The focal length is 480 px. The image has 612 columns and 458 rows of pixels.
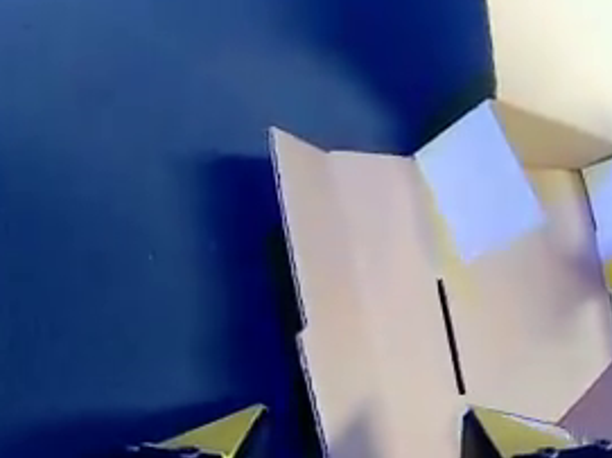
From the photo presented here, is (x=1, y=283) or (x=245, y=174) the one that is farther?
(x=245, y=174)

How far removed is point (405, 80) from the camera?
18.4cm

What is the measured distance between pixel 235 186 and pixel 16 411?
0.081 m

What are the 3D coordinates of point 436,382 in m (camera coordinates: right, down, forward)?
(0.045, 0.054, 0.155)

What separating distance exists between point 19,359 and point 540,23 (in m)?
0.181

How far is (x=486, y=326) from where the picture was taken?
0.180 m

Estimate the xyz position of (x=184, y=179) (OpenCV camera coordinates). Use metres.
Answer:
(-0.032, -0.013, 0.122)

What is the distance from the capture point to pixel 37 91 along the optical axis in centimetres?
10.2

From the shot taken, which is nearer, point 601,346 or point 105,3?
point 105,3

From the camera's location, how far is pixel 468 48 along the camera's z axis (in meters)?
0.221

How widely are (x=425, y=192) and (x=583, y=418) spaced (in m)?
0.148

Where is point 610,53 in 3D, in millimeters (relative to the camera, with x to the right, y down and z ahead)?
(142, -86, 182)

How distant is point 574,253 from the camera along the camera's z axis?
24.6cm

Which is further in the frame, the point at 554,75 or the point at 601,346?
the point at 601,346

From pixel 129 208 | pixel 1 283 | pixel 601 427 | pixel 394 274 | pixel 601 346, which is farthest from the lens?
pixel 601 346

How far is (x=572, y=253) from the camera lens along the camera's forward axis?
24.5 centimetres

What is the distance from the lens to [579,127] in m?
0.193

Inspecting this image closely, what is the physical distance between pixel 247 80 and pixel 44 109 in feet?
0.201

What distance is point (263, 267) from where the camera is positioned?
0.426 ft

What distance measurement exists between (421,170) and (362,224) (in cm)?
4.0

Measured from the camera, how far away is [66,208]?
0.102 m

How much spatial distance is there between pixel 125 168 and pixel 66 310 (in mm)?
37

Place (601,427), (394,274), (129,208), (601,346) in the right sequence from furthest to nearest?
(601,346) > (601,427) > (394,274) > (129,208)
